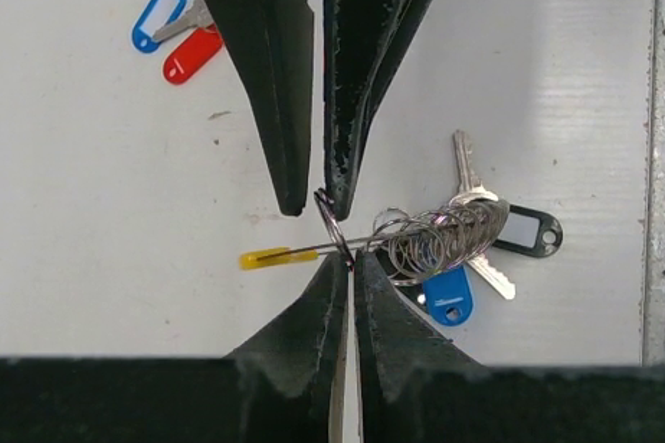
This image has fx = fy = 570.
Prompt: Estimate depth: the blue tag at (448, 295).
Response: about 276 mm

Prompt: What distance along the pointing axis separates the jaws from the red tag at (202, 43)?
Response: about 210 mm

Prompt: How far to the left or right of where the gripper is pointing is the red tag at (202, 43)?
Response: left by 97 mm

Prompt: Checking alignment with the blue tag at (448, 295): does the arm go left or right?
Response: right

